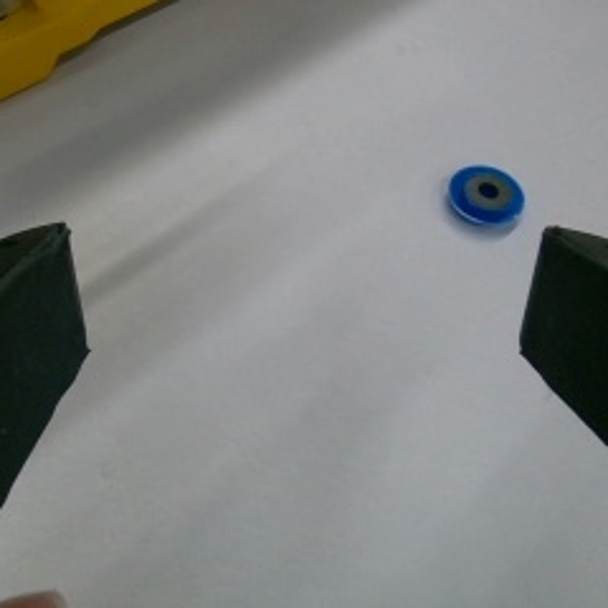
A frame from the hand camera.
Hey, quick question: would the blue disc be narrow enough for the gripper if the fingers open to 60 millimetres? yes
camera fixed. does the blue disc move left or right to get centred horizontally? left
